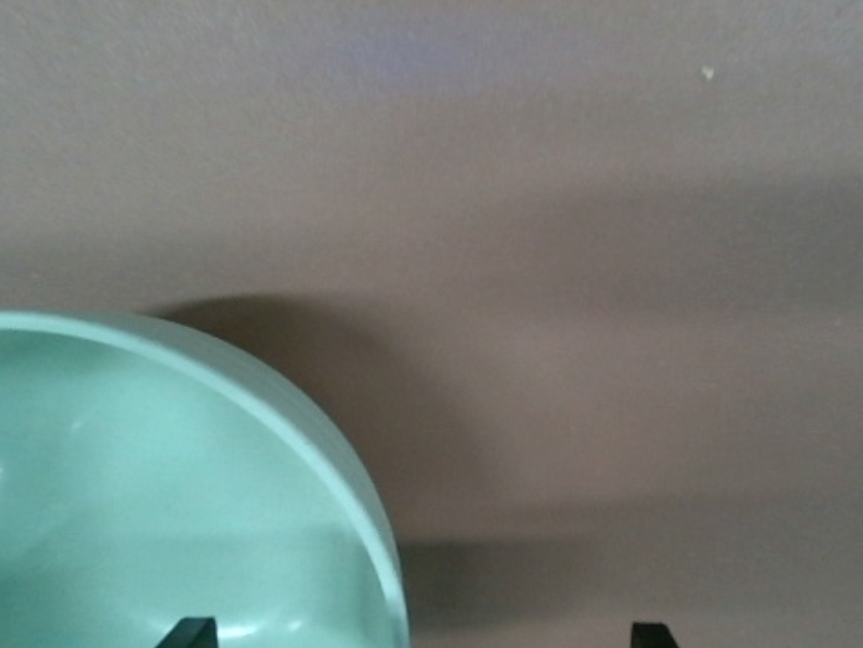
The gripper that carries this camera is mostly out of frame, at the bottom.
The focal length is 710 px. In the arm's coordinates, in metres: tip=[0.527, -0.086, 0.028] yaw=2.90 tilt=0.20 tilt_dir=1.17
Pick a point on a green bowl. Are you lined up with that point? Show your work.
Green bowl: pixel (104, 477)
Going straight down, the gripper lands at: (440, 560)
Gap right in the image ~ -0.086 m
Gap up in the image ~ 0.028 m
Image right, in the arm's axes = (cos(yaw), sin(yaw)) = (cos(2.90), sin(2.90)) = (-0.971, 0.239)
Image up, in the arm's axes = (-sin(yaw), cos(yaw)) = (-0.239, -0.971)
Move = gap right * image right + gap up * image up = -0.086 * (-0.971, 0.239) + 0.028 * (-0.239, -0.971) = (0.077, -0.048) m
Target = tip + move = (0.527, -0.086) + (0.077, -0.048) = (0.604, -0.134) m
Length of the move = sqrt(0.077**2 + (-0.048)**2) = 0.091 m
Lined up (within 0.02 m)? 0.091 >= 0.02, so no
